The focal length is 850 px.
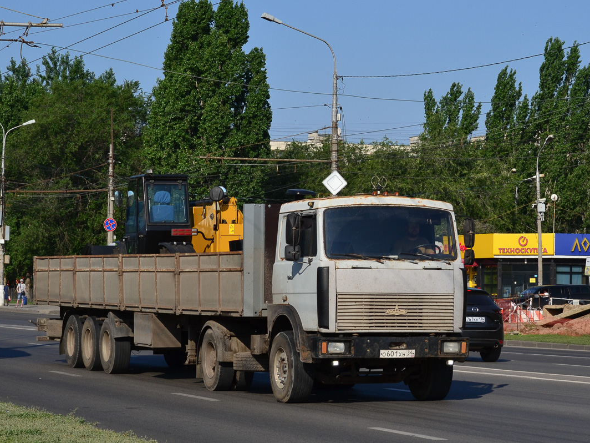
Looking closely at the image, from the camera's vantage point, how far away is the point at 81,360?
17060 mm

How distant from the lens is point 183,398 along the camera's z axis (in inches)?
470

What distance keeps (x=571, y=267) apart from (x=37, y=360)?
39705 millimetres

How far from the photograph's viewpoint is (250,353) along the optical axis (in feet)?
39.7

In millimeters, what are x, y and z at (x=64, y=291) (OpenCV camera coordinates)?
(-4874, 1480, 17981)

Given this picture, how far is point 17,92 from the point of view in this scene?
6930 cm

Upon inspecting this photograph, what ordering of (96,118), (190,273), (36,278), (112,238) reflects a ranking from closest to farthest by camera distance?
1. (190,273)
2. (36,278)
3. (112,238)
4. (96,118)

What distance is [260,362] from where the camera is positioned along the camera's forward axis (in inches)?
474

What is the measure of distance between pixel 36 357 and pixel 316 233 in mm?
11040

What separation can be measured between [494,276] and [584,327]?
23227 mm

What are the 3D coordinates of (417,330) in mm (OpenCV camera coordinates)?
(1527, 1360, 10642)

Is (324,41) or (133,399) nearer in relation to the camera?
(133,399)

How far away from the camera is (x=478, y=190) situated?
198ft

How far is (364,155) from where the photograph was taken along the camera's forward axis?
6194 cm

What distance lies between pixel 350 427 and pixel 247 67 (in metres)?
44.9

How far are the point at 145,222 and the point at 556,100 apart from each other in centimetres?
4884

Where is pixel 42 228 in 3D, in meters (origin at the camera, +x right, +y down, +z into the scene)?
(-17.70, 0.53, 59.83)

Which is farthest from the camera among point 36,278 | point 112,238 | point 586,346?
point 112,238

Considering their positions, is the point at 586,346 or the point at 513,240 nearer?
the point at 586,346

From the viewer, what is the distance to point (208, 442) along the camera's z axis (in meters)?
8.28

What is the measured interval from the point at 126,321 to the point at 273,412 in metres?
5.94

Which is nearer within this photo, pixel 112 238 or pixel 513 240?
pixel 112 238

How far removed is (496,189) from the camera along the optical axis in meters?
60.2
